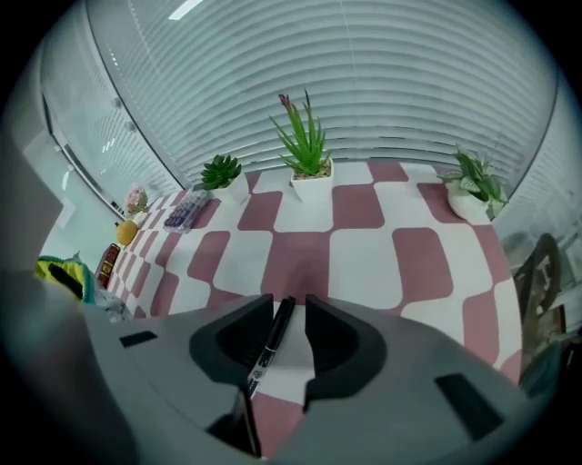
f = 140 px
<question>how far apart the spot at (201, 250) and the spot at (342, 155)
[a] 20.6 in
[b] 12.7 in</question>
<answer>b</answer>
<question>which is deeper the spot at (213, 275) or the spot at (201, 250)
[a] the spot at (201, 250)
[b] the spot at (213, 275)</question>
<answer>a</answer>
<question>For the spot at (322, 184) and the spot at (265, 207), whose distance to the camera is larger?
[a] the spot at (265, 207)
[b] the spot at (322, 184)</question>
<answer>a</answer>
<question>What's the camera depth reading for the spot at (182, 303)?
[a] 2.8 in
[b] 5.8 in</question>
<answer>b</answer>
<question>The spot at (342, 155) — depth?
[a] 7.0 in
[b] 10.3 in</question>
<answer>b</answer>
